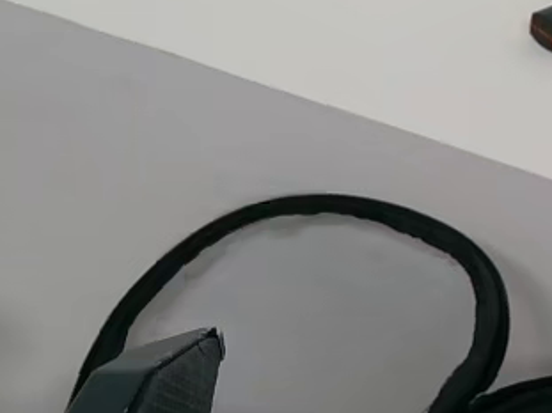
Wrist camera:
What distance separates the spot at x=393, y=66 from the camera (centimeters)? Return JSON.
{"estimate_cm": 50.0}
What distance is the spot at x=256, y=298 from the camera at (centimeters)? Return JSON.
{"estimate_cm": 36.8}
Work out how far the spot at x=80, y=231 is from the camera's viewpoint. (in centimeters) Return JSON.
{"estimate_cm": 42.5}
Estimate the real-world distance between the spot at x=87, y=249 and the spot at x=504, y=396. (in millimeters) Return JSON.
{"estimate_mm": 246}
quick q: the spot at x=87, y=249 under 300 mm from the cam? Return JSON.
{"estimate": false}
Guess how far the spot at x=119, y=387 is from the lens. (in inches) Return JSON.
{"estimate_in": 3.1}
